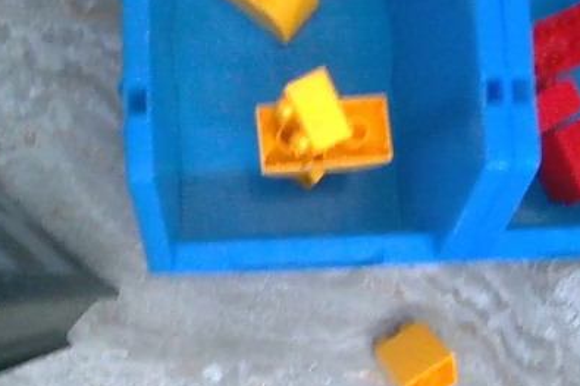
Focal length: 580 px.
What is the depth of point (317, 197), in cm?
33.3
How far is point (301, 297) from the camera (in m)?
0.33
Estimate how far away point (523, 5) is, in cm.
23.0
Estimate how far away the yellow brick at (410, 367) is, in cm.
30.9
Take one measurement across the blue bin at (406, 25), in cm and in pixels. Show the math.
True size ≈ 16.2 cm
Opposite edges: (122, 87), (529, 83)
Apparent size = √((529 − 122)² + (87 − 83)²) = 407 px
